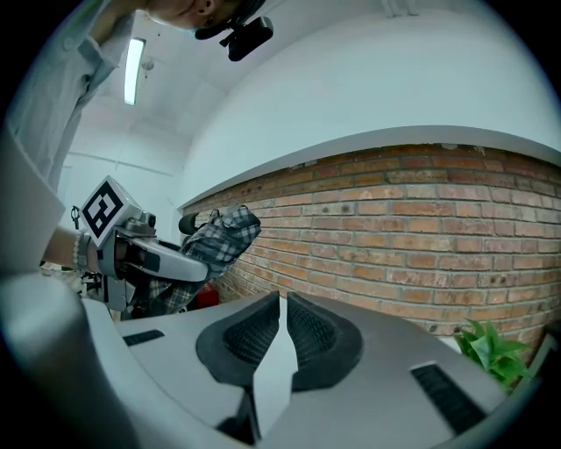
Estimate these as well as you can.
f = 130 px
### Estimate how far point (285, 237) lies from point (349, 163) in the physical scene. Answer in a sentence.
A straight line from point (349, 163) to point (285, 237) would be 48 centimeters long.

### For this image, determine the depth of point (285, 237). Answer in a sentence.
In camera coordinates, point (285, 237) has a depth of 71 centimeters.

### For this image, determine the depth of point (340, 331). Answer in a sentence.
From the viewpoint of this photo, point (340, 331) is 5 centimeters away.

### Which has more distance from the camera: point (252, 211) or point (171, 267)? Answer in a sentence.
Comparing point (171, 267) with point (252, 211), the object at greater depth is point (252, 211).

